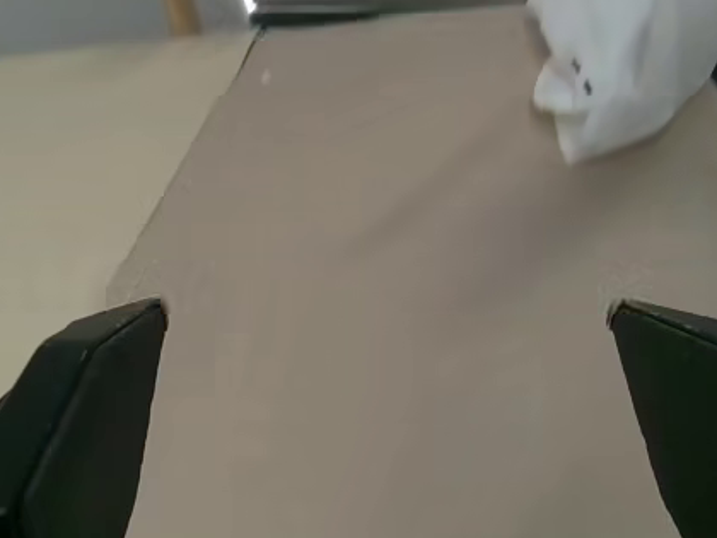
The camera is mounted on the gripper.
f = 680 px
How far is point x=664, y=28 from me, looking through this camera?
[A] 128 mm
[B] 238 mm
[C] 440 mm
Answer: [C] 440 mm
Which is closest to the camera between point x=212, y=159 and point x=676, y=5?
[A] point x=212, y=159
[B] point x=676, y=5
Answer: [B] point x=676, y=5
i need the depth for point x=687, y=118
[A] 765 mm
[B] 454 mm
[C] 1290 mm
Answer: [B] 454 mm
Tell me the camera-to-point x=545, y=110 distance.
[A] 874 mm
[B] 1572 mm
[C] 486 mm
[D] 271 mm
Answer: [C] 486 mm
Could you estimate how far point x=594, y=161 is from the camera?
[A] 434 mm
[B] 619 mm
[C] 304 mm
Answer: [A] 434 mm
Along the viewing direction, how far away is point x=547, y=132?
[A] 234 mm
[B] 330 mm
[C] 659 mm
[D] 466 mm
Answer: [D] 466 mm
